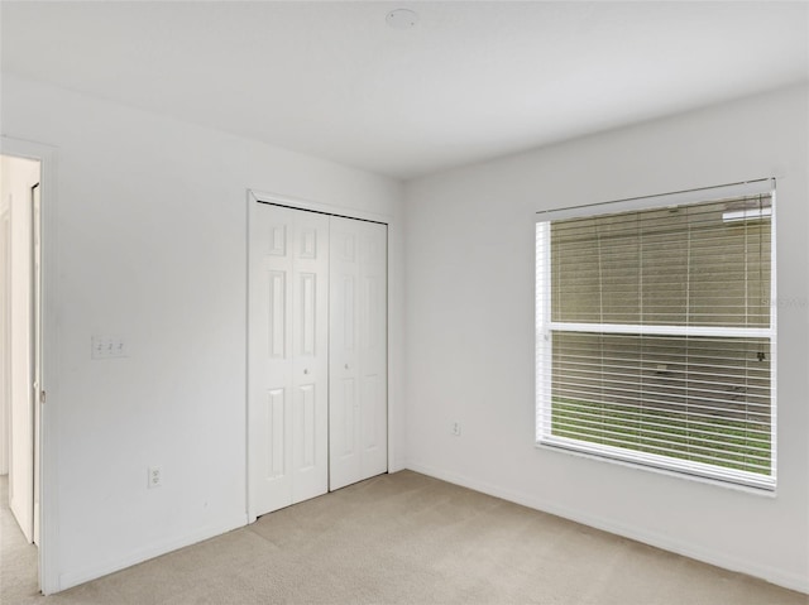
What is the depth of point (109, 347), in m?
2.602
